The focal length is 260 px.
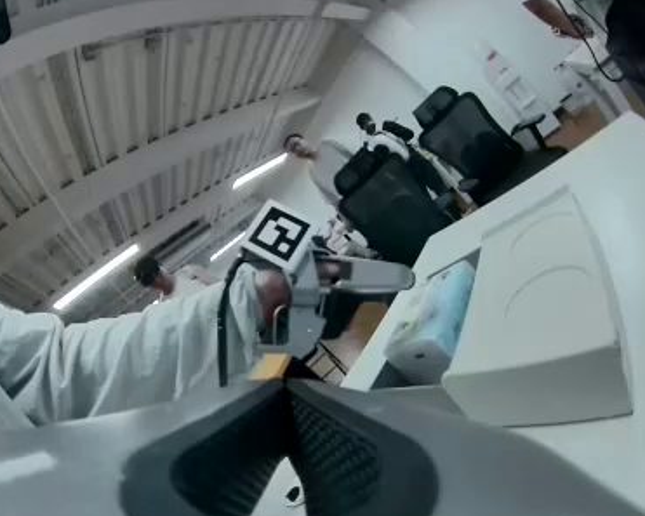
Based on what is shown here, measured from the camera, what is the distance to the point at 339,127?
13.534 feet

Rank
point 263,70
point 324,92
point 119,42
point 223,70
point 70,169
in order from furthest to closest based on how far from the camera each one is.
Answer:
point 324,92 → point 263,70 → point 223,70 → point 70,169 → point 119,42

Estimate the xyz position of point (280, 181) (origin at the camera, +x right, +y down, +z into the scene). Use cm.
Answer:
(-73.1, -137.1, 453.0)

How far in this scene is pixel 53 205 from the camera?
169.3cm

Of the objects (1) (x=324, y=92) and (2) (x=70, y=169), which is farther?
(1) (x=324, y=92)

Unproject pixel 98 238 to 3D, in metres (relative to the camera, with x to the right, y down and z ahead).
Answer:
(-2.806, -0.245, 2.616)

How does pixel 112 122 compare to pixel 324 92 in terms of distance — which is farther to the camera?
pixel 324 92

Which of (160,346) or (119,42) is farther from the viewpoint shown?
(119,42)

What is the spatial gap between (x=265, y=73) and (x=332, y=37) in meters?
1.298

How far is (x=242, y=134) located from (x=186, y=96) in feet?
3.879

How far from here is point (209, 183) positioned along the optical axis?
3867mm

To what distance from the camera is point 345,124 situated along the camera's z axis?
4.047 metres

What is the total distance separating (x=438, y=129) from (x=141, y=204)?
3357 mm

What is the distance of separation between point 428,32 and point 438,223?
2833mm

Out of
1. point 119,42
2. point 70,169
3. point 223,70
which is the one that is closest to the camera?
point 119,42

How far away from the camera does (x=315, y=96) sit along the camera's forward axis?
3.940 metres

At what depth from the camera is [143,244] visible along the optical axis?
3.259 meters

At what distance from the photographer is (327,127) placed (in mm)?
4250

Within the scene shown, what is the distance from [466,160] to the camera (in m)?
1.562

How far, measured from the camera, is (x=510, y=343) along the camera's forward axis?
0.196 meters

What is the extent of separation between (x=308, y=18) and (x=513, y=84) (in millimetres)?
2502

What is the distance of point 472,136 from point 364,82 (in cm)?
269.8

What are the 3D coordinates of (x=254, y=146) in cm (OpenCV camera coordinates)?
(-109.6, -185.0, 404.4)
